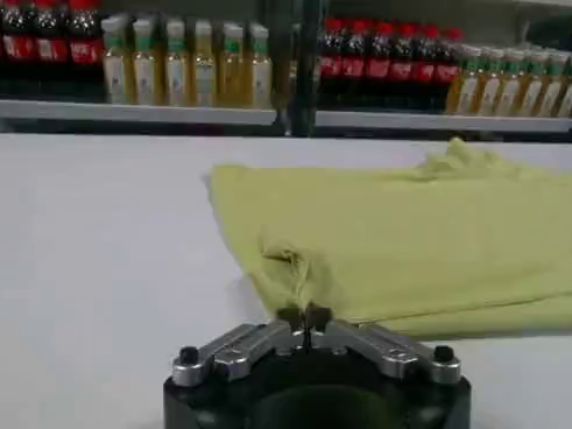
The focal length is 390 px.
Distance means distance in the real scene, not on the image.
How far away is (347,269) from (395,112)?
37.34 inches

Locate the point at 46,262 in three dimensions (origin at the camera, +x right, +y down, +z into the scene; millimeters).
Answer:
(-161, 32, 254)

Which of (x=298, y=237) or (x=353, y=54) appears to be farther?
(x=353, y=54)

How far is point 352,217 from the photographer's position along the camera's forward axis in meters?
0.36

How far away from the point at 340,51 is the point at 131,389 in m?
1.04

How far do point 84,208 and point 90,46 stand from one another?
30.26 inches

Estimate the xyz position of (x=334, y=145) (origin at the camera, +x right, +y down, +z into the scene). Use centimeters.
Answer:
(7.1, -10.1, 56.5)

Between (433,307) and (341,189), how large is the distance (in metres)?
0.19

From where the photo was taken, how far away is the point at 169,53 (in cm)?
96.5

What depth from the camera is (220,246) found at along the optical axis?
0.29 m

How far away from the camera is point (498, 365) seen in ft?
0.69

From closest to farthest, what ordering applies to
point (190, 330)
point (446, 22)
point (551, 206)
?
1. point (190, 330)
2. point (551, 206)
3. point (446, 22)

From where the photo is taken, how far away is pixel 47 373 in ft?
0.58

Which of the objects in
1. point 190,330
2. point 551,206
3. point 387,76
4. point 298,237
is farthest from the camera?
point 387,76

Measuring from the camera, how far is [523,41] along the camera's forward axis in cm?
147.2

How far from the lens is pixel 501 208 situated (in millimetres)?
395

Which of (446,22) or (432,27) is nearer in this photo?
(432,27)

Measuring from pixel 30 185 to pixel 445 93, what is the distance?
1.14 meters

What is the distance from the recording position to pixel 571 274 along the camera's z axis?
291mm

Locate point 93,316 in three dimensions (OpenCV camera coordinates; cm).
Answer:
(-10.9, 5.8, 21.4)

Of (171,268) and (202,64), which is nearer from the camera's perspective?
(171,268)

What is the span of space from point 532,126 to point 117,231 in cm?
133.8

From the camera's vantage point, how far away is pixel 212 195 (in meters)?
0.37
